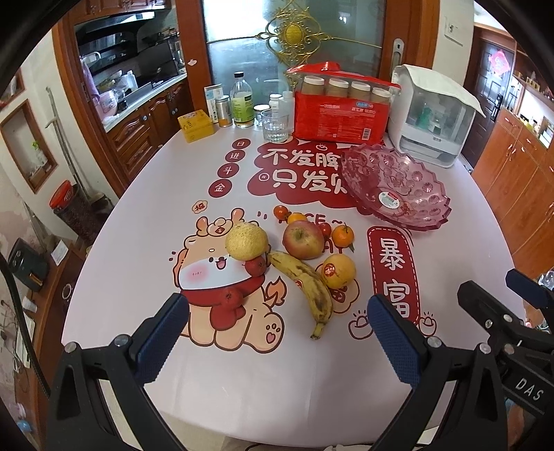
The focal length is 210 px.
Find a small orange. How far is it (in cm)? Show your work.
Location: (343, 233)
Edges: (334, 244), (351, 228)
Size in the image = sqrt((351 - 334)**2 + (244 - 228)**2) = 23 px
Physical size ~ 4.0 cm
Distance from the camera = focal length * physical size / size in the image = 210 * 4.0 / 23 = 36.5 cm
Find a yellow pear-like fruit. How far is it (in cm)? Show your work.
Location: (247, 241)
Edges: (227, 250), (264, 231)
Size in the image = sqrt((264 - 227)**2 + (250 - 231)**2) = 42 px
Physical size ~ 6.3 cm
Distance from the camera = focal length * physical size / size in the image = 210 * 6.3 / 42 = 31.5 cm
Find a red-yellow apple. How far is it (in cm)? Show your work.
Location: (303, 237)
Edges: (283, 240), (324, 240)
Size in the image = 324 - 283 = 41 px
Physical size ~ 6.5 cm
Distance from the camera = focal length * physical size / size in the image = 210 * 6.5 / 41 = 33.3 cm
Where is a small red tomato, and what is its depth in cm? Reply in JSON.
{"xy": [281, 212], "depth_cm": 39.4}
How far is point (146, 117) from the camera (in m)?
1.228
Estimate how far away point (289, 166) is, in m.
0.512
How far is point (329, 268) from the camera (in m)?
0.302
